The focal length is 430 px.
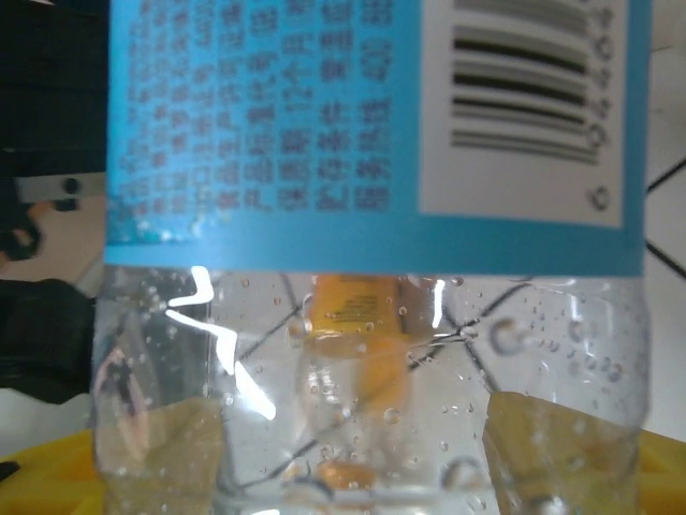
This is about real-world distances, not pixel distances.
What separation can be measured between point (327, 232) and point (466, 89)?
21 mm

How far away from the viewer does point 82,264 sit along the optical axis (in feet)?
2.215

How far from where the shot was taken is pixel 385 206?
0.148ft

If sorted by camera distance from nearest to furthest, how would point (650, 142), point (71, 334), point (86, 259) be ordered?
point (650, 142), point (71, 334), point (86, 259)

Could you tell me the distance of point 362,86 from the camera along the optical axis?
0.146 ft

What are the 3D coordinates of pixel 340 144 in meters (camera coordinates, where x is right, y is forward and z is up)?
(0.000, 0.045, 0.012)

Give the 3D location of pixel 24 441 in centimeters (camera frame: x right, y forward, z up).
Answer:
(-37.9, 49.7, -21.9)

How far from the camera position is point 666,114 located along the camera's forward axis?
22.1cm

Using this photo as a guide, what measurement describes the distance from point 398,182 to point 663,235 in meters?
0.214

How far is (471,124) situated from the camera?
4.4 cm

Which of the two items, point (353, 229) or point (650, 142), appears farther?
point (650, 142)

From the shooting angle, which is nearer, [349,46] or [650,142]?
[349,46]

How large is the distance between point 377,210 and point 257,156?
15 millimetres

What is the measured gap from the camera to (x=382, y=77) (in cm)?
4.4

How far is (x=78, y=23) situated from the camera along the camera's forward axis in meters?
0.141

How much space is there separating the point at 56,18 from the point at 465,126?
6.04 inches

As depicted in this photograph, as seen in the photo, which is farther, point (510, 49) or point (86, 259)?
point (86, 259)

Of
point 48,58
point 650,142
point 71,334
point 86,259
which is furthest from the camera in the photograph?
point 86,259

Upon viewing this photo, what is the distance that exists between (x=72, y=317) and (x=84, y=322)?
1.0 cm

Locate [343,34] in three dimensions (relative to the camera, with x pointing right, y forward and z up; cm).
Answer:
(0.0, 4.5, 2.3)

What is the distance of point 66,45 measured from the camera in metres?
0.140

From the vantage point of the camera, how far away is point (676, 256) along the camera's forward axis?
0.193 m

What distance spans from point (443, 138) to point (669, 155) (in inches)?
9.14
